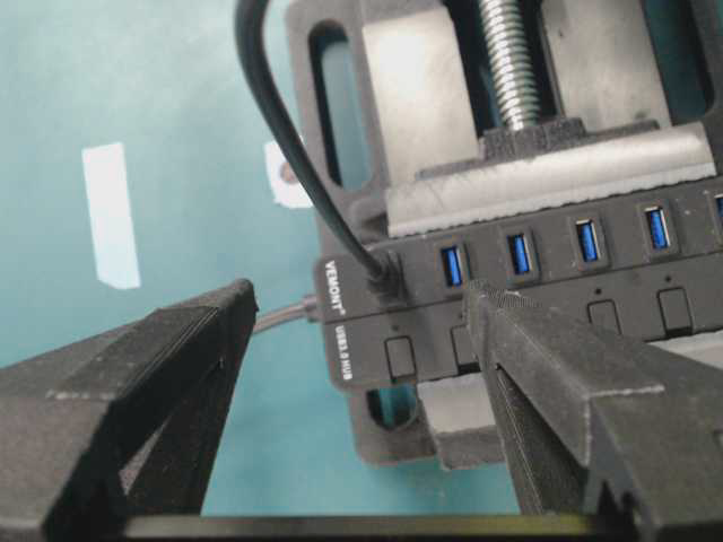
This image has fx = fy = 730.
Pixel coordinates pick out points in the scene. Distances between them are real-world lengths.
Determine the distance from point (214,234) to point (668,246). 172 mm
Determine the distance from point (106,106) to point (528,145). 182 mm
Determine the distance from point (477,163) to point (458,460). 95 mm
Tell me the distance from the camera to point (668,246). 219 mm
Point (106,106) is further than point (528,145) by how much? 76 mm
